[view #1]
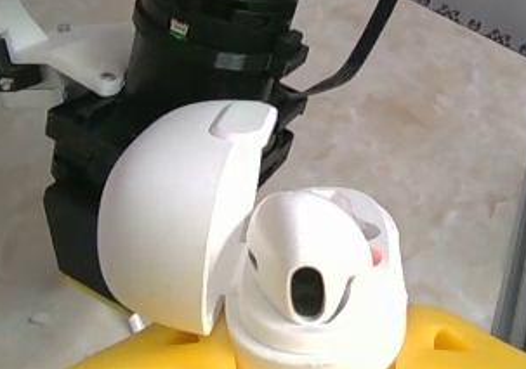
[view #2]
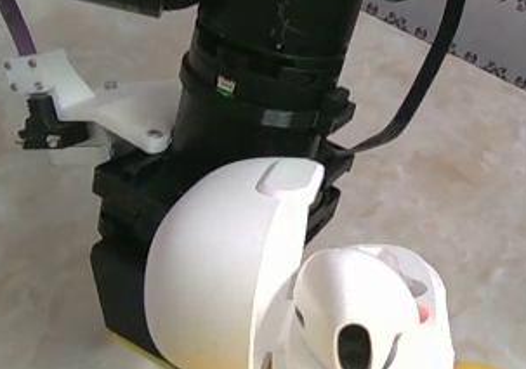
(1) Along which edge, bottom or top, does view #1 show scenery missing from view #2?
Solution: bottom
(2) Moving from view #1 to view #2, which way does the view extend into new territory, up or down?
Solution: up
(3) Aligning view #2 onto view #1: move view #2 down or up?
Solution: up
